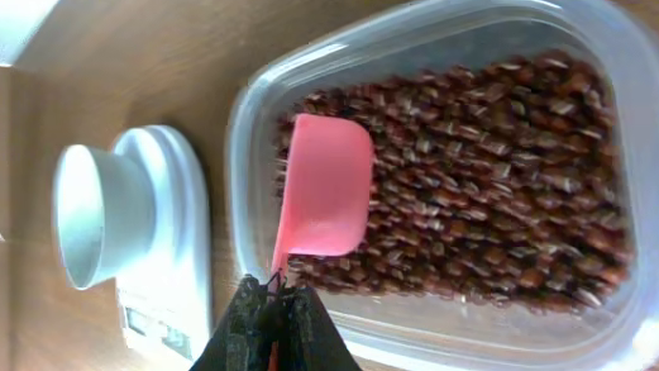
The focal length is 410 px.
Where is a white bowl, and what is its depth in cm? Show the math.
Position in the image: (101, 190)
Edge pixels: (103, 151), (103, 280)
Apparent span = 280 − 151 = 129 px
True span ≈ 10.1 cm
Distance from the camera = focal length × true span ÷ apparent span = 410 × 10.1 ÷ 129 = 32.1 cm
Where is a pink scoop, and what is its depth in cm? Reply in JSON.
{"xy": [329, 170], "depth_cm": 11.6}
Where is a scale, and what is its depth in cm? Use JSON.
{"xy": [163, 285], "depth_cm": 36.1}
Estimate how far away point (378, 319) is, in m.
0.16
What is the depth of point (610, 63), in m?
0.10
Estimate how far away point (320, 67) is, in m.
0.17
